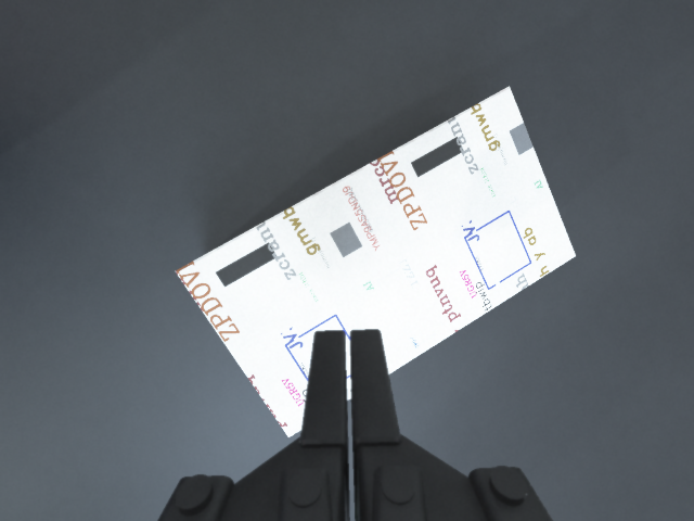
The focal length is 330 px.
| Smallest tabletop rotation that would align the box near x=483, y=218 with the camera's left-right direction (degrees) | 29 deg |
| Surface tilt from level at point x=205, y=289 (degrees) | 0 deg |
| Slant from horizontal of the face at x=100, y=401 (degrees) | 0 deg |
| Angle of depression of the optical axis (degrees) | 77 deg |
